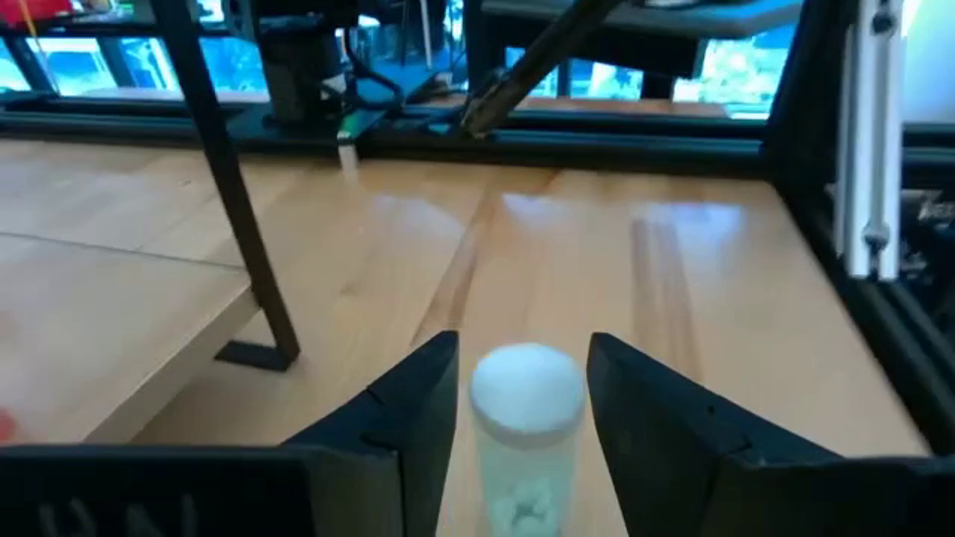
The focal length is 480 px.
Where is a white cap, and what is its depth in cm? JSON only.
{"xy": [525, 379], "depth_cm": 10.2}
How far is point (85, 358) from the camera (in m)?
0.144
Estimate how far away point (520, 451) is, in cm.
9.6
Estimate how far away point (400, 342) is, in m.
0.211
